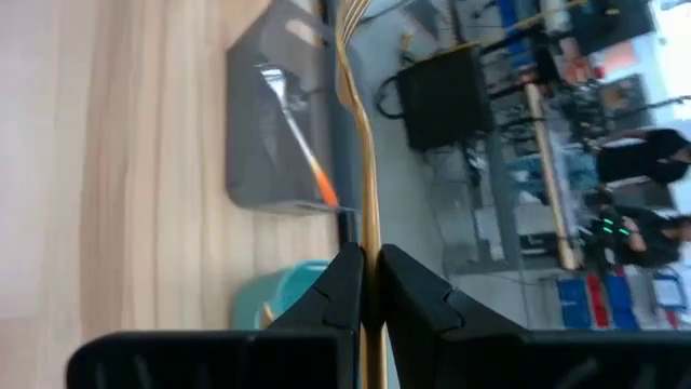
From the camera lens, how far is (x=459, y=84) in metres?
2.23

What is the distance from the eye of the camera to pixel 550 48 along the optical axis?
2523mm

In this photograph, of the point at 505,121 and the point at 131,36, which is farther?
the point at 505,121

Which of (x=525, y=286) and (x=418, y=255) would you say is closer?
(x=418, y=255)

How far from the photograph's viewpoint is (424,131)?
2.42 meters

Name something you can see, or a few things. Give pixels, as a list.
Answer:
- gold fork (358, 119)

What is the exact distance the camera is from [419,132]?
2.44 meters

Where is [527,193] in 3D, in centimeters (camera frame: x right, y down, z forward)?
(138.0, -1.8, 260.0)

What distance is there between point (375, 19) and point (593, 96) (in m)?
1.77

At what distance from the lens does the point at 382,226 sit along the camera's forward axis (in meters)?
2.08

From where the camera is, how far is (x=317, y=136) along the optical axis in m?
0.45

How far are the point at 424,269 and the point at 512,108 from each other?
2.89 meters

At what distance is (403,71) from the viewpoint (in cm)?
240.6

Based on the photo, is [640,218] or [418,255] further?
[640,218]

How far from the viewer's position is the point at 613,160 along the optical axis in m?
2.74

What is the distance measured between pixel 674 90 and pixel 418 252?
8.337ft

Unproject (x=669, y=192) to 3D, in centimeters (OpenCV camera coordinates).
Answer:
(244.0, -2.6, 258.2)

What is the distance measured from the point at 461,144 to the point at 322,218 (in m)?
2.44
